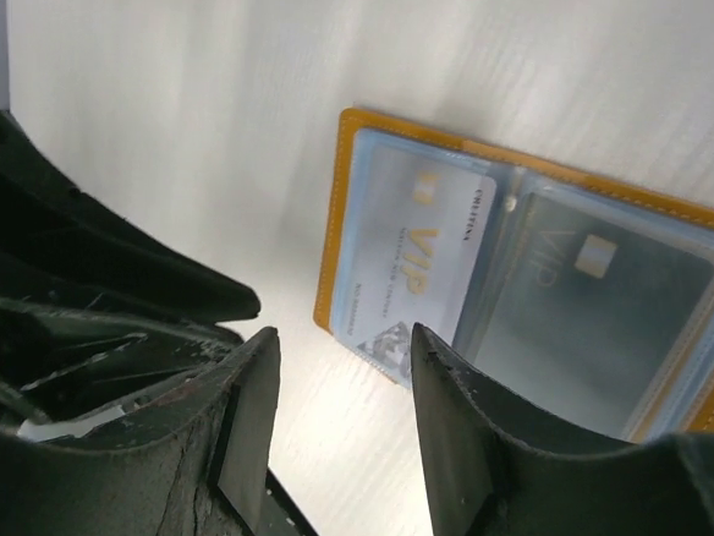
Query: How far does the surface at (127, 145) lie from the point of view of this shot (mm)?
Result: roughly 357 mm
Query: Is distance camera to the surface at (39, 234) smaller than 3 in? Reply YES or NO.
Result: NO
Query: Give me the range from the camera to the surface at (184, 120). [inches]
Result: roughly 11.7 in
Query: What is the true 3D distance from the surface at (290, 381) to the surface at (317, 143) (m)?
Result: roughly 0.130 m
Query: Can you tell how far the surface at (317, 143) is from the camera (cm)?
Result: roughly 22.0 cm
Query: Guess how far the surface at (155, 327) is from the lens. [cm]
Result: roughly 16.8 cm
